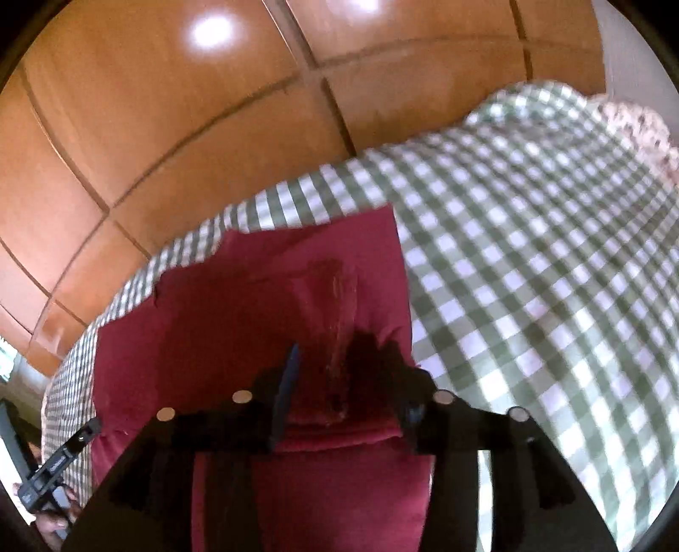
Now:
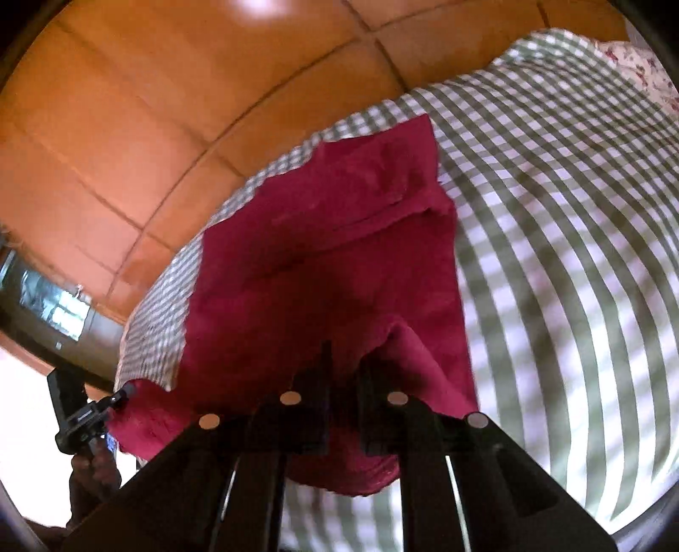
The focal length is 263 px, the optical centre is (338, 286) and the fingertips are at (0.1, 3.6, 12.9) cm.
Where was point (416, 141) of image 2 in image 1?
[374, 259]
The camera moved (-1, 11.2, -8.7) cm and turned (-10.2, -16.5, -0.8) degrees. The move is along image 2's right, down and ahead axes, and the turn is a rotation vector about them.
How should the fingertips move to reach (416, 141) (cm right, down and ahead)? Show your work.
In image 1: (374, 259)
Lens distortion: too large to triangulate
Depth ~ 24.9 cm
Right of the camera ~ 8.6 cm
Down from the camera ~ -16.1 cm
From the fingertips = (right, down, depth) - fingertips = (8.6, -16.1, 24.9) - (0.1, 3.6, 12.9) = (8.5, -19.7, 12.0) cm
Between the fingers? no
